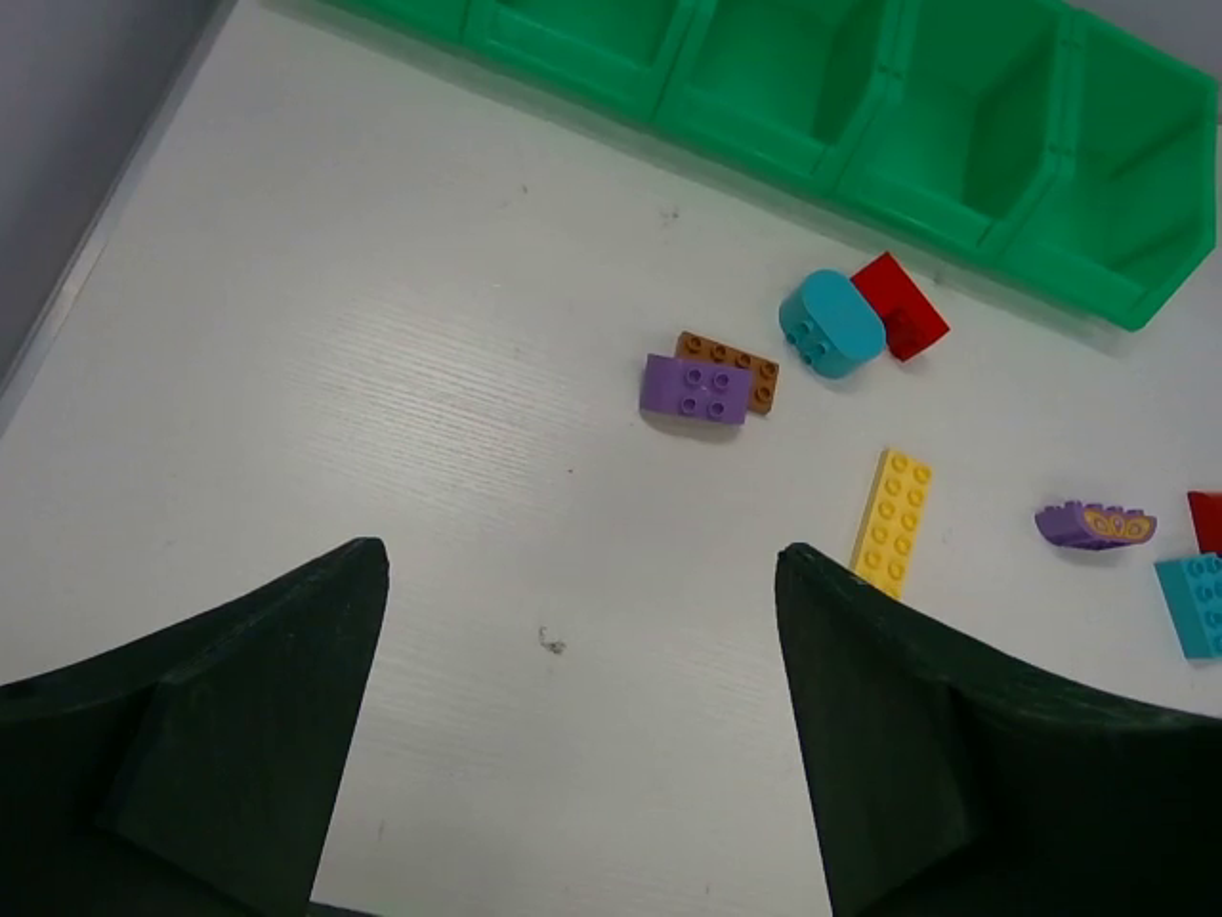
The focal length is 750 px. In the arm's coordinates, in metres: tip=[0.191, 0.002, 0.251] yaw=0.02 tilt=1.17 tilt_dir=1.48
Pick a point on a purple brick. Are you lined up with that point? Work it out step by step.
Purple brick: at (697, 390)
Going straight down, the gripper lands at: (476, 629)
Error right in the picture ≈ 0.113 m
Error up in the picture ≈ 0.130 m
Picture right, in the arm's axes = (cos(yaw), sin(yaw)) = (cos(0.02), sin(0.02)) = (1.000, 0.020)
Picture up, in the arm's axes = (-sin(yaw), cos(yaw)) = (-0.020, 1.000)
Move = error right · picture right + error up · picture up = 0.113 · (1.000, 0.020) + 0.130 · (-0.020, 1.000) = (0.110, 0.132) m
Goal = tip + move = (0.191, 0.002) + (0.110, 0.132) = (0.301, 0.134) m
Distance to move = √(0.110² + 0.132²) = 0.172 m
Lined up (within 0.02 m)? 0.172 ≥ 0.02, so no
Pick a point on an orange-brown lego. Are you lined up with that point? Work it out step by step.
Orange-brown lego: at (694, 348)
Going straight down, the gripper lands at: (476, 629)
Error right in the picture ≈ 0.115 m
Error up in the picture ≈ 0.159 m
Picture right, in the arm's axes = (cos(yaw), sin(yaw)) = (cos(0.02), sin(0.02)) = (1.000, 0.020)
Picture up, in the arm's axes = (-sin(yaw), cos(yaw)) = (-0.020, 1.000)
Move = error right · picture right + error up · picture up = 0.115 · (1.000, 0.020) + 0.159 · (-0.020, 1.000) = (0.112, 0.161) m
Goal = tip + move = (0.191, 0.002) + (0.112, 0.161) = (0.303, 0.163) m
Distance to move = √(0.112² + 0.161²) = 0.196 m
Lined up (within 0.02 m)? 0.196 ≥ 0.02, so no
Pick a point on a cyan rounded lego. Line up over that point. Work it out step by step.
Cyan rounded lego: at (833, 329)
Going straight down, the gripper lands at: (476, 629)
Error right in the picture ≈ 0.195 m
Error up in the picture ≈ 0.172 m
Picture right, in the arm's axes = (cos(yaw), sin(yaw)) = (cos(0.02), sin(0.02)) = (1.000, 0.020)
Picture up, in the arm's axes = (-sin(yaw), cos(yaw)) = (-0.020, 1.000)
Move = error right · picture right + error up · picture up = 0.195 · (1.000, 0.020) + 0.172 · (-0.020, 1.000) = (0.192, 0.176) m
Goal = tip + move = (0.191, 0.002) + (0.192, 0.176) = (0.383, 0.178) m
Distance to move = √(0.192² + 0.176²) = 0.260 m
Lined up before the move (within 0.02 m)? 0.260 ≥ 0.02, so no
